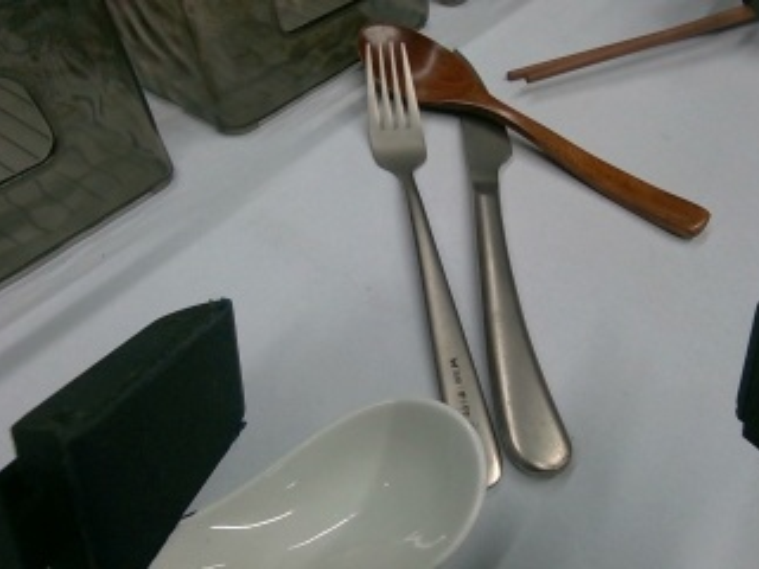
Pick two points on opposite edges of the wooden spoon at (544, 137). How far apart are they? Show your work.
Physical size ≈ 17.8 cm
Edges: (362, 35), (703, 227)
Apparent size = sqrt((703 - 362)^2 + (227 - 35)^2) = 391 px
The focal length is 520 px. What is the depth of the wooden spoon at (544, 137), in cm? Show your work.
Distance = focal length * physical size / apparent size = 520 * 17.8 / 391 = 23.7 cm
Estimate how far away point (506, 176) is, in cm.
22.1
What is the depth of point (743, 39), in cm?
31.7
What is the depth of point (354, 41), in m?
0.256
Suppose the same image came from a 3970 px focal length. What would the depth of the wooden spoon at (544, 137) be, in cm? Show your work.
Distance = focal length * physical size / apparent size = 3970 * 17.8 / 391 = 180.7 cm
